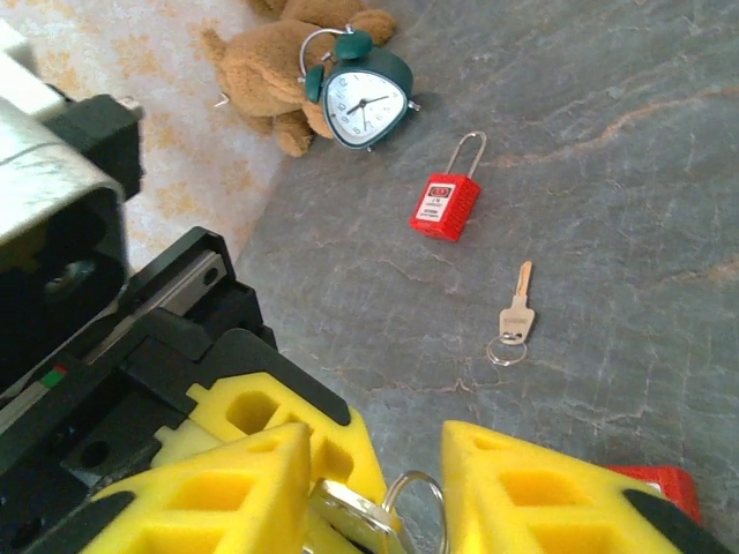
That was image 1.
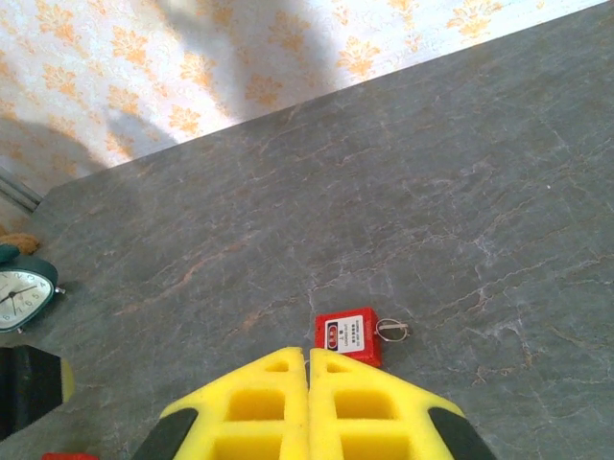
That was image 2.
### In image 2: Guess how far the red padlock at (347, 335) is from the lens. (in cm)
27.1 centimeters

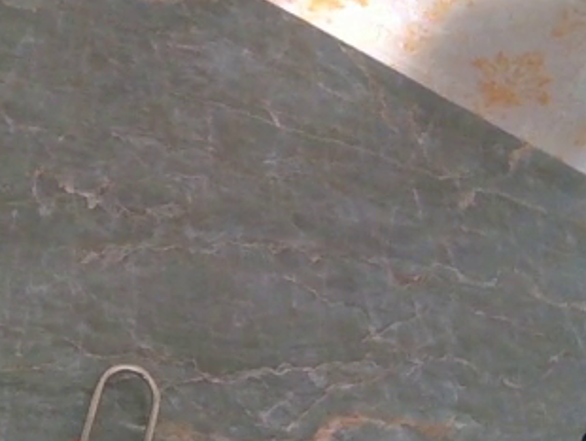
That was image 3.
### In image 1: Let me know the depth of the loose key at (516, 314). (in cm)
26.9 centimeters

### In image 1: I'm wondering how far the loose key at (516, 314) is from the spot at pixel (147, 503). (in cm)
23.8 centimeters

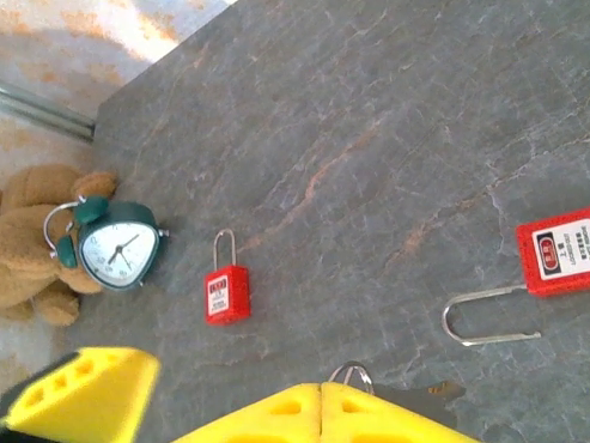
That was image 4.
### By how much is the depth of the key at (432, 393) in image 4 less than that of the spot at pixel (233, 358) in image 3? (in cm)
8.1 centimeters

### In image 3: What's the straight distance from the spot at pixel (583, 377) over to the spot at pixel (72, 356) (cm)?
30.3 centimeters

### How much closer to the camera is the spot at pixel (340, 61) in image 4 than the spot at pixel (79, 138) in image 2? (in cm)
22.7 centimeters

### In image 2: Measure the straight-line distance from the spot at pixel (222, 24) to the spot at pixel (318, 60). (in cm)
13.1 centimeters

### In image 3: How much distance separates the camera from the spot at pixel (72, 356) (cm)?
32.8 centimeters

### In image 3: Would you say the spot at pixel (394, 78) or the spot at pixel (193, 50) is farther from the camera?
the spot at pixel (394, 78)

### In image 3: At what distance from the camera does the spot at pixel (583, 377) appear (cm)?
46.5 centimeters

